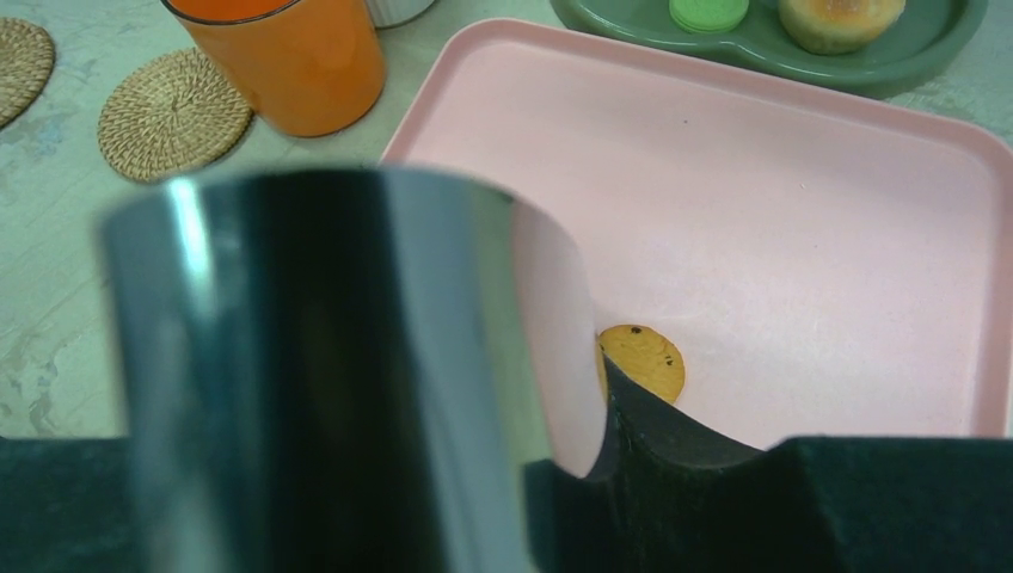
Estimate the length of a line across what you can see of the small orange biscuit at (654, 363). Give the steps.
Physical size ≈ 4.1 cm
Edge pixels: (608, 328), (683, 385)
Size in the image = √((683 - 608)² + (385 - 328)²) = 94 px
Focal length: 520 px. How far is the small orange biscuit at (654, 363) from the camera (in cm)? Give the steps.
Depth = focal length × physical size / size in the image = 520 × 4.1 / 94 = 22.7 cm
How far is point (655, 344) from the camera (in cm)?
23.5
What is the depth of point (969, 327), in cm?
23.0
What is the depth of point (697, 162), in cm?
27.4
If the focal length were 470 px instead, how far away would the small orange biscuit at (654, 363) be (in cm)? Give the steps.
Depth = focal length × physical size / size in the image = 470 × 4.1 / 94 = 20.5 cm
